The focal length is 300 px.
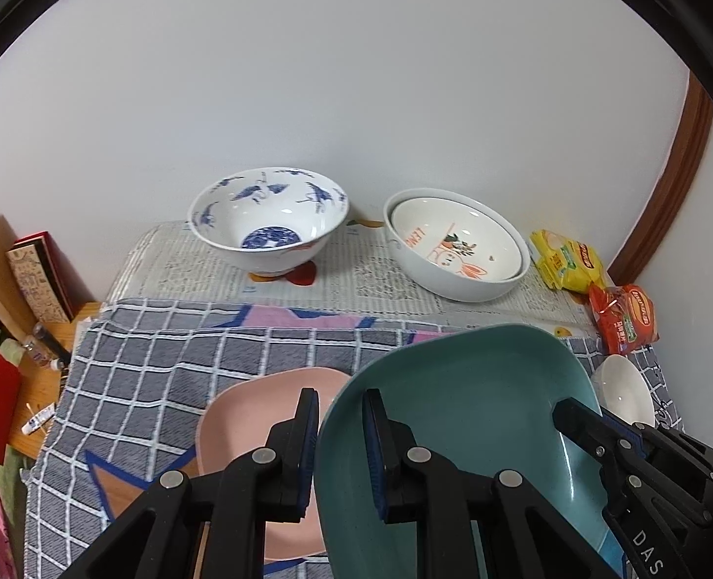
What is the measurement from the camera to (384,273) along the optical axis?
1.237 ft

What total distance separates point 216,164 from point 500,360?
1.350 feet

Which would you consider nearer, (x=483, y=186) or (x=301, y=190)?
(x=301, y=190)

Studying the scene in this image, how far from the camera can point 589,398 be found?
0.112 m

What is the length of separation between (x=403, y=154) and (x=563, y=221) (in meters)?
0.341

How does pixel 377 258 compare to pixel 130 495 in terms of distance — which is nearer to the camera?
pixel 130 495

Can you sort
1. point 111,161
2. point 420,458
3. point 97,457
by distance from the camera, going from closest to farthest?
point 420,458, point 97,457, point 111,161

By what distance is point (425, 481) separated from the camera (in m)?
0.065

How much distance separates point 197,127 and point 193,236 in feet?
0.522

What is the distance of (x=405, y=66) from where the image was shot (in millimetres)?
299

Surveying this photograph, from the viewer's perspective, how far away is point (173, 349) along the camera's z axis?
254 millimetres

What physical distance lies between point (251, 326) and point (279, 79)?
0.300 meters

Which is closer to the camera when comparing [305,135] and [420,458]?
[420,458]

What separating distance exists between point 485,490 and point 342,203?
12.33 inches

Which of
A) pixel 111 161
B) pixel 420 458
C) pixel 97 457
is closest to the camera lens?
pixel 420 458

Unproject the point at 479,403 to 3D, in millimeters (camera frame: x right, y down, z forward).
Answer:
(62, 54, 133)

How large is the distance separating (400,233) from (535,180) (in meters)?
0.264

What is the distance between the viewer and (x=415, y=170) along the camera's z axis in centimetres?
40.6

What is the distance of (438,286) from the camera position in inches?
12.57

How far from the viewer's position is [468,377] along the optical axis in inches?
5.31

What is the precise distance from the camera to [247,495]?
2.18 inches

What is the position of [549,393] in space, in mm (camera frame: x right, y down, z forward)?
(104, 52, 131)

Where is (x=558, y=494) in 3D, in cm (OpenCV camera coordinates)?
(11.2, 10.4, 10.6)
